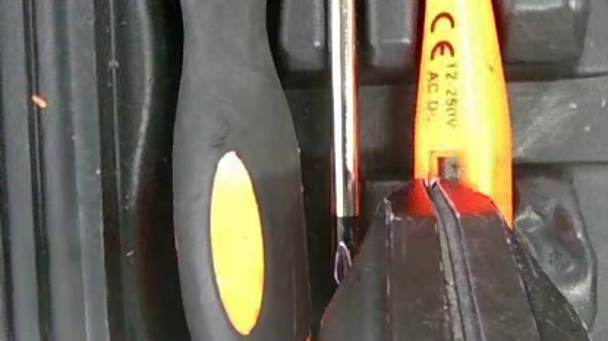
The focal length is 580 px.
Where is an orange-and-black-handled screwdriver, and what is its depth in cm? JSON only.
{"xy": [235, 152], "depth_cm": 10.0}
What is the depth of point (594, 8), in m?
0.12
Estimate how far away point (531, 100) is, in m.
0.12
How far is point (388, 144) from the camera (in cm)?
11.9
